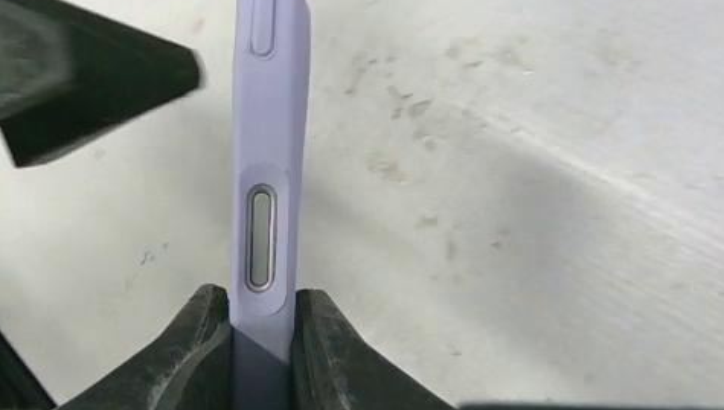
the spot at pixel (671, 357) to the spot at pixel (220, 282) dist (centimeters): 21.2
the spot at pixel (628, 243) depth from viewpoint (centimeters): 27.8
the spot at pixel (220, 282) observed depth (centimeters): 35.1
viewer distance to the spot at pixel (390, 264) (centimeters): 31.5
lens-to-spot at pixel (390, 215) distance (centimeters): 32.1
